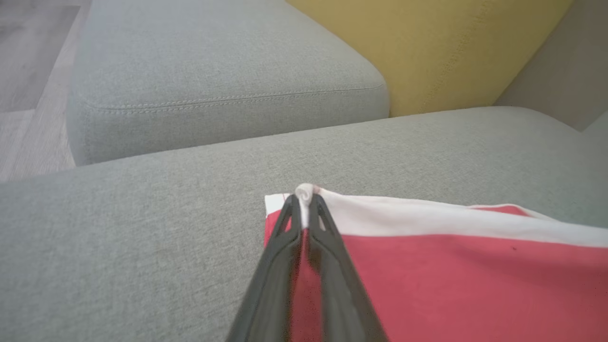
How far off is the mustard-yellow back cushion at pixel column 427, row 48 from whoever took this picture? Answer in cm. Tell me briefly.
Roughly 44.5 cm from the viewpoint.
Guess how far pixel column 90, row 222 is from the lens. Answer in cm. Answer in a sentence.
I'd say 13.7 cm.
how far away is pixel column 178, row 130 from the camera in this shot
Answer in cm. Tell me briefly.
30.5 cm.
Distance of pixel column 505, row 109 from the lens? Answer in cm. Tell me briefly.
Maybe 43.0 cm.
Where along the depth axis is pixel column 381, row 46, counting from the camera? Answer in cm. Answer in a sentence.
It's roughly 52.9 cm from the lens.
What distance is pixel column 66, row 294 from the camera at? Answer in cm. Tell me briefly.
Approximately 10.7 cm.
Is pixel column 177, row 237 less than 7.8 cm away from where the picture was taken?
No.
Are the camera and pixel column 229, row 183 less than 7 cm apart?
No.
